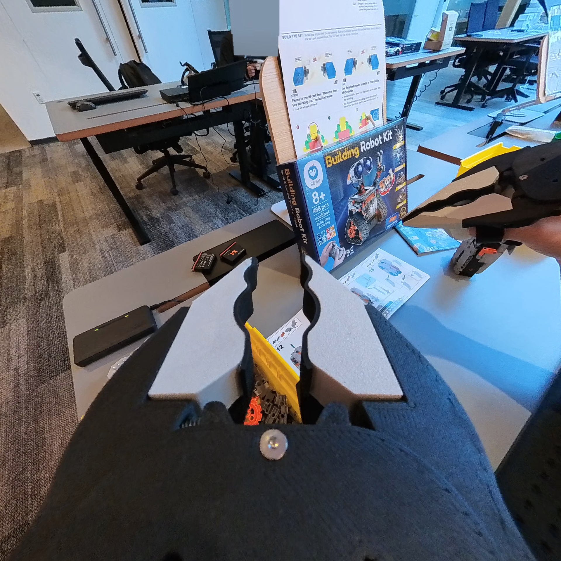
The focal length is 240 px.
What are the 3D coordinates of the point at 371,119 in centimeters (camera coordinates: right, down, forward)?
(21.0, -37.0, 54.2)

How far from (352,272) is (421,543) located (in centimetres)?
50.3

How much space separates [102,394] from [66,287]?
1.909 meters

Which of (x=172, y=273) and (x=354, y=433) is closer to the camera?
(x=354, y=433)

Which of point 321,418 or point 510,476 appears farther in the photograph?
point 510,476

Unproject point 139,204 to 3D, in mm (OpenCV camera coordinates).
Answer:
(-1246, -668, 2080)

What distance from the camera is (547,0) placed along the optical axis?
92.3cm

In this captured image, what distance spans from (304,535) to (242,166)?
7.733ft

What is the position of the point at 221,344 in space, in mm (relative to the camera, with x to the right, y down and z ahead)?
(-20, 21, 78)

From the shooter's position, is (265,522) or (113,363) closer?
(265,522)

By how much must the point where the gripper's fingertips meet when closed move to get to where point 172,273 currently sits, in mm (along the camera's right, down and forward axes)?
(-247, -1, 385)

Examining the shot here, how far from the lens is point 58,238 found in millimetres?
1807

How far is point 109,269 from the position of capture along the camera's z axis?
1569 millimetres

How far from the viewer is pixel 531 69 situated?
3278 millimetres

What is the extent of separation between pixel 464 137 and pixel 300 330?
1.193 meters

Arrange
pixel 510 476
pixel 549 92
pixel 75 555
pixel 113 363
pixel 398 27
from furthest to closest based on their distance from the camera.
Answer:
pixel 398 27 → pixel 549 92 → pixel 113 363 → pixel 510 476 → pixel 75 555

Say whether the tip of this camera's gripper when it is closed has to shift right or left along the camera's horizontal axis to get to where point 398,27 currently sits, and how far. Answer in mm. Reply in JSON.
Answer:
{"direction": "right", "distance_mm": 2305}

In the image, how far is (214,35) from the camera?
208.0cm

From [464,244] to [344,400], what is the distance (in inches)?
22.86

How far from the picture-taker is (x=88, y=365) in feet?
1.316

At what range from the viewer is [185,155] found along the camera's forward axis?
244.7 centimetres

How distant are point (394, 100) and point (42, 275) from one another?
5090 mm

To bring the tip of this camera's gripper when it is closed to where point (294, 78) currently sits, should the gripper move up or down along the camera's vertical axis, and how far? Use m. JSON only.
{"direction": "up", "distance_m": 0.342}

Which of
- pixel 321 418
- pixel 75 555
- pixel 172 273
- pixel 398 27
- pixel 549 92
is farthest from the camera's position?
pixel 398 27

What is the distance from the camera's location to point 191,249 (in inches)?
23.24

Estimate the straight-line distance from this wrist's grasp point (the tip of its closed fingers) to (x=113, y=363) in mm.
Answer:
408

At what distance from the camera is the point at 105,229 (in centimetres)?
185.5
